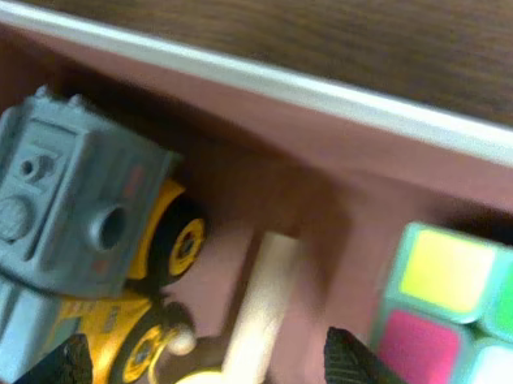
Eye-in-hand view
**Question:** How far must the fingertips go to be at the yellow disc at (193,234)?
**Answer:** Looks like 2.6in.

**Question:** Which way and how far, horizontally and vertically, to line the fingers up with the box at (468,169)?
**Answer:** Shift 2.1in to the right and 1.7in up.

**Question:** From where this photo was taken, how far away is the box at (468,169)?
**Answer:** Roughly 3.2in from the viewpoint.

